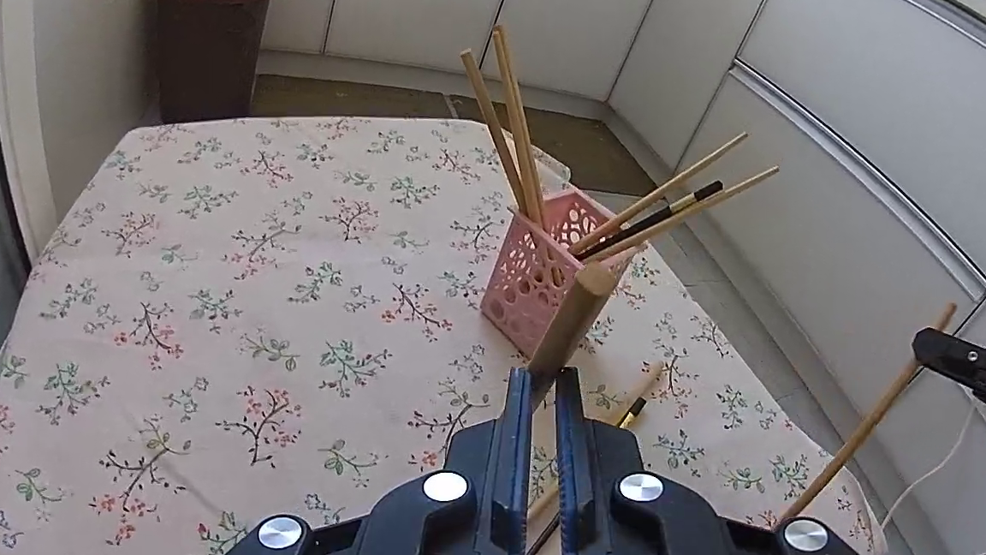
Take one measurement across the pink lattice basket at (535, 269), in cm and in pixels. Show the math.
Actual size ~ 12.0 cm
Edges: (498, 328), (576, 190)
Apparent size = sqrt((576 - 498)**2 + (328 - 190)**2) = 159 px
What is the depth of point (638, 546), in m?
0.072
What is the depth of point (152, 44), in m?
0.790
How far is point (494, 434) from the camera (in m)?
0.099
